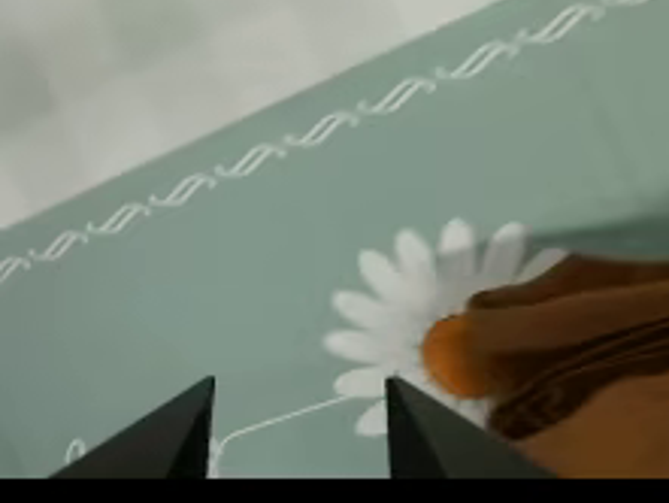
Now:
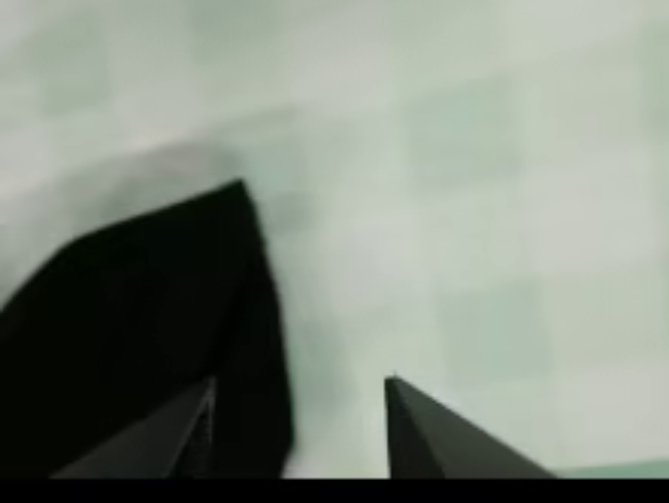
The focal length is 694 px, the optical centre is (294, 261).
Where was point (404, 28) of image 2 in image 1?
out of view
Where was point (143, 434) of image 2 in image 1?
on the gripper
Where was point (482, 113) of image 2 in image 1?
out of view
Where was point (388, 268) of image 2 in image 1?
out of view
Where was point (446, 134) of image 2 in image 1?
out of view
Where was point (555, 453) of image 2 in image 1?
[408, 22]
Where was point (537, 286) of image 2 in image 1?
out of view
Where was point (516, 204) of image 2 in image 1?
out of view
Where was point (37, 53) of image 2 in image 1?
out of view
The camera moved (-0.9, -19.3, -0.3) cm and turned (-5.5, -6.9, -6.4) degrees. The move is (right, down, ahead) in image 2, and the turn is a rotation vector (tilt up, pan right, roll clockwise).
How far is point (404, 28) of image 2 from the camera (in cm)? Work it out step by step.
Match in image 1: out of view, so can't triangulate
Depth ≈ 26.0 cm
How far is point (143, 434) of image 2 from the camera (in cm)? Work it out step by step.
Match in image 1: it moves with the camera, so can't triangulate
Depth ≈ 15.0 cm
